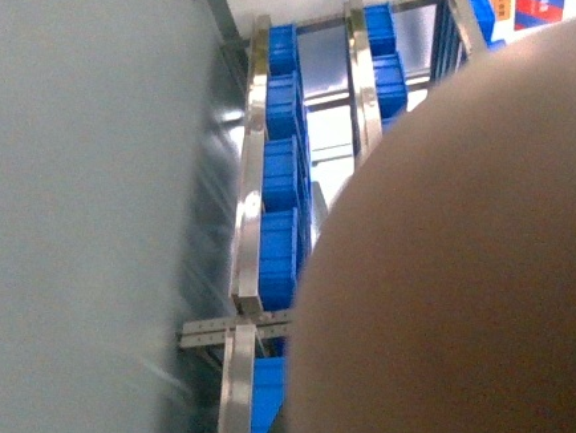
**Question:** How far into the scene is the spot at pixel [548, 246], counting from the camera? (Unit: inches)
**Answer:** 2.3 in

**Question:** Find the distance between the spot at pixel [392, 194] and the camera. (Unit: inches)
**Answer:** 2.9 in

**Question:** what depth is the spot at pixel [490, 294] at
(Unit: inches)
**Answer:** 2.3 in

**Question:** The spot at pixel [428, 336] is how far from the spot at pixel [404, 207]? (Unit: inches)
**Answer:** 0.7 in

